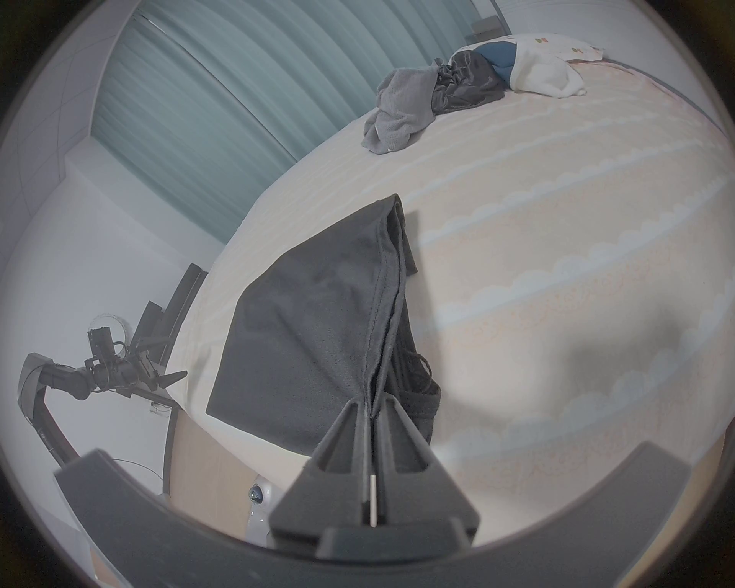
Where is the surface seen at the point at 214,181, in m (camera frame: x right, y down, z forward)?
(-1.484, -1.097, 1.469)

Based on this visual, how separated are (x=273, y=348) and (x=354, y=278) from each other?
111mm

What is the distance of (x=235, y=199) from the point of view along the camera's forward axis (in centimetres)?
165.8

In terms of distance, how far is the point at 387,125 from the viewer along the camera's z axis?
0.28 metres

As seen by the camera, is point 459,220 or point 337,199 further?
point 337,199

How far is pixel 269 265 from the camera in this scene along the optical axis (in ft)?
1.16

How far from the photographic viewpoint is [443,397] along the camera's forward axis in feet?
0.32

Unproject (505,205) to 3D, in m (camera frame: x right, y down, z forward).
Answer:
(0.114, -0.073, 0.134)

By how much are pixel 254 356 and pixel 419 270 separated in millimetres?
197

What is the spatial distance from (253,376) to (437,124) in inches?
19.10

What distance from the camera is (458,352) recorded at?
0.352 feet

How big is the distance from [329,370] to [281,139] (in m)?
1.77

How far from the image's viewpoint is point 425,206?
188 mm

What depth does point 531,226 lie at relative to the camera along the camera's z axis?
0.374 feet

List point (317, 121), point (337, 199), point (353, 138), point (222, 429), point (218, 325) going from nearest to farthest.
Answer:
point (222, 429) → point (337, 199) → point (218, 325) → point (353, 138) → point (317, 121)

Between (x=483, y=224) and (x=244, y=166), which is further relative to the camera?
(x=244, y=166)

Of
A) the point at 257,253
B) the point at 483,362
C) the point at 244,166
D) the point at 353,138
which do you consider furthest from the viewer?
the point at 244,166

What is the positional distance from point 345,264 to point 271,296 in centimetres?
11.3

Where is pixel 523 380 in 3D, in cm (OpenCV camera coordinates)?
(8.0, 4.4, 8.0)

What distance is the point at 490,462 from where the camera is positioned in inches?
2.70

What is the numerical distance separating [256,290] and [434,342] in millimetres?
245

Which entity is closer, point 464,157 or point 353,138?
point 464,157

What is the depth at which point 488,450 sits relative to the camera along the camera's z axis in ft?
0.24
